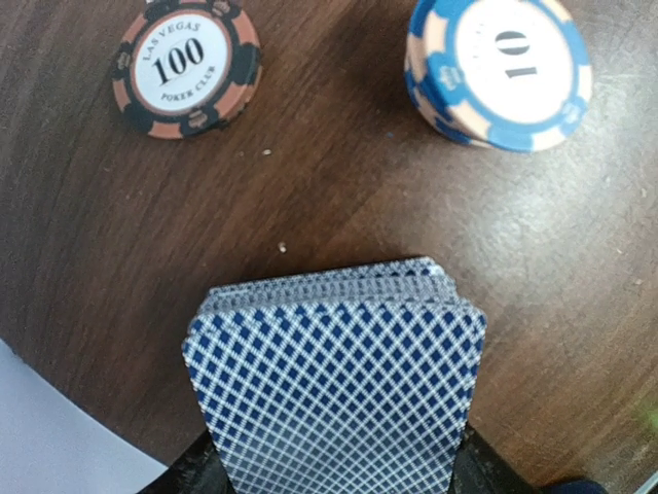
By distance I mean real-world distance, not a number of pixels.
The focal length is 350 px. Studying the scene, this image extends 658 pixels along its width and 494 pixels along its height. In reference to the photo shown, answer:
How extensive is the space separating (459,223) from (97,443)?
0.174 metres

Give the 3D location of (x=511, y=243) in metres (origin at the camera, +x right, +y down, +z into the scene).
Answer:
(0.051, -0.004, 0.094)

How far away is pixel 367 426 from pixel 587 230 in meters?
0.091

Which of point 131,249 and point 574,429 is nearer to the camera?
point 131,249

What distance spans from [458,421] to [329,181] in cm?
6.8

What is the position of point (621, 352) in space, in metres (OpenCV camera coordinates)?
(0.118, 0.040, 0.108)

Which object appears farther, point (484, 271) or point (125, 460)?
point (125, 460)

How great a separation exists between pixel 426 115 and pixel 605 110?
0.214 ft

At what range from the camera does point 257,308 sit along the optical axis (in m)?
0.065

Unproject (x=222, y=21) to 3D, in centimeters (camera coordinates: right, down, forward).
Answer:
(-2.8, -5.7, 6.7)

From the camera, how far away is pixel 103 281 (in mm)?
95

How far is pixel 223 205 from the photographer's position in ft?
0.295

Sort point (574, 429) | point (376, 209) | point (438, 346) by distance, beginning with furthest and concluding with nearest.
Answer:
point (574, 429), point (376, 209), point (438, 346)

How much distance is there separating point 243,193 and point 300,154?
19mm

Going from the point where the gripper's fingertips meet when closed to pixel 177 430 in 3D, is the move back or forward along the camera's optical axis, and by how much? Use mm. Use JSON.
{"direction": "forward", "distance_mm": 19}

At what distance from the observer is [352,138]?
86mm

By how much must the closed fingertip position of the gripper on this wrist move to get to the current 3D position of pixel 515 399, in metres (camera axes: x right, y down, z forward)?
(0.065, 0.000, 0.018)

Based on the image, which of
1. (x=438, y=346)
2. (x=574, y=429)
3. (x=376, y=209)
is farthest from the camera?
(x=574, y=429)

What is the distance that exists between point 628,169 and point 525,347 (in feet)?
0.238

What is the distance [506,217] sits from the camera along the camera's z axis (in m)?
0.092

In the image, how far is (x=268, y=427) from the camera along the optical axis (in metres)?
0.070

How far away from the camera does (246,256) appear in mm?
94

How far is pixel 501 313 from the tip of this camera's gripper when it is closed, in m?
0.062

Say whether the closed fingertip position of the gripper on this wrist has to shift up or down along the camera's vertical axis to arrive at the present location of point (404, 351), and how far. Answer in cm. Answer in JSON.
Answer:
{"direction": "up", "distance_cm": 3.4}

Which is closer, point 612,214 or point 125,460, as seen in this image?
point 612,214

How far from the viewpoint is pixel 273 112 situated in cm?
8.4

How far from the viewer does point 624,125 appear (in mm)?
84
